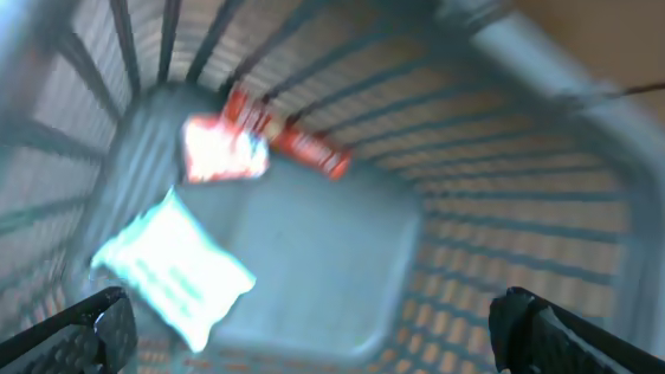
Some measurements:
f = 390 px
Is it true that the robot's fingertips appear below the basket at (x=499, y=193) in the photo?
Yes.
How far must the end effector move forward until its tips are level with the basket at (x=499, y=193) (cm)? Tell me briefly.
About 26.8 centimetres along the axis.
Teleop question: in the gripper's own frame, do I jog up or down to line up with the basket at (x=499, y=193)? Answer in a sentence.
Go down.
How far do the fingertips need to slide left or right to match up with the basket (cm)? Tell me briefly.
Roughly 18.4 centimetres right for the basket.
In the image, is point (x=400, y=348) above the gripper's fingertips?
No.
